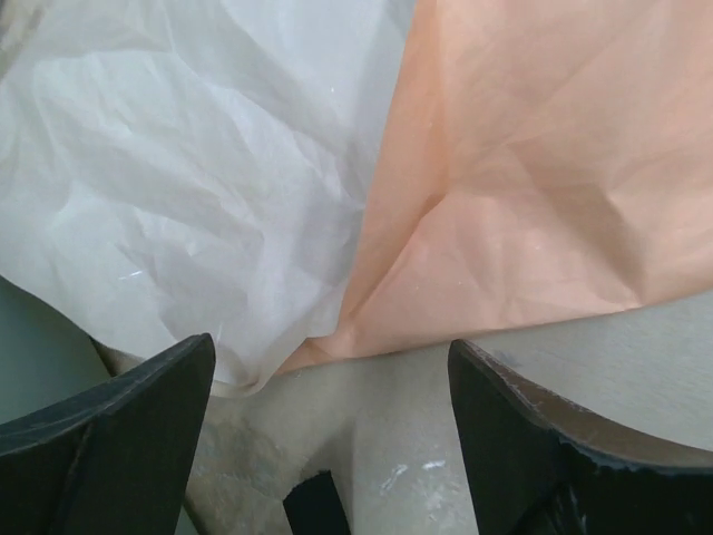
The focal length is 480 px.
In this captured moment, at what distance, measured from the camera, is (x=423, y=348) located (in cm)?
20.1

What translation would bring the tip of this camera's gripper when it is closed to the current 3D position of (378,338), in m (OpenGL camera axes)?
(0.017, -0.005, -0.056)

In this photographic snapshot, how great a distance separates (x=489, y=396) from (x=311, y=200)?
0.134 meters

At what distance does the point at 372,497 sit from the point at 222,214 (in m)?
0.143

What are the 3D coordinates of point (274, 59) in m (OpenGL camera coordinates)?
(-0.038, 0.096, -0.221)

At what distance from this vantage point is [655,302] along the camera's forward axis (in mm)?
177

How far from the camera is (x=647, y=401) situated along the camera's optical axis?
177 mm

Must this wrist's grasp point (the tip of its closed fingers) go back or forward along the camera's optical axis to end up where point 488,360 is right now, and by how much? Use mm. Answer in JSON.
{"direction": "back", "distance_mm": 26}

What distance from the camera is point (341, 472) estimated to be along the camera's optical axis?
20.9 cm

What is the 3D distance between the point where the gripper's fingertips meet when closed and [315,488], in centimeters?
7.6

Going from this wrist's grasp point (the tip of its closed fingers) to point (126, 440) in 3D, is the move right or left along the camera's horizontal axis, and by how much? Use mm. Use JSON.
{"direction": "left", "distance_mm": 36}

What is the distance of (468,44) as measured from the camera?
0.626ft

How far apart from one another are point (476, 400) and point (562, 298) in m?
0.088

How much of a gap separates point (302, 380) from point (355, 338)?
3.2cm

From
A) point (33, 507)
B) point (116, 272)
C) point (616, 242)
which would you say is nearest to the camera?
point (33, 507)

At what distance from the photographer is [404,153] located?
18.8 cm

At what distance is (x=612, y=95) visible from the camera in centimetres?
18.2

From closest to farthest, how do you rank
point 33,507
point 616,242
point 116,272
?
point 33,507
point 616,242
point 116,272

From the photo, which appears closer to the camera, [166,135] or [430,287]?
[430,287]

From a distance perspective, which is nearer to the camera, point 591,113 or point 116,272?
point 591,113

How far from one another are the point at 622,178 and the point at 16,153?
27.0cm

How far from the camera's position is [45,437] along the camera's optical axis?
2.82 inches

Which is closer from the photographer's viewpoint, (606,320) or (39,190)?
(606,320)

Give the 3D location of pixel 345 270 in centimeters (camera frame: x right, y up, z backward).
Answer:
(-0.5, -0.1, -21.0)

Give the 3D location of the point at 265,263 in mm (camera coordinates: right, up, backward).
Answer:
(-42, 2, -220)

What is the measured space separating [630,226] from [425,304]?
0.083 meters

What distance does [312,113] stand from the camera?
0.711 feet
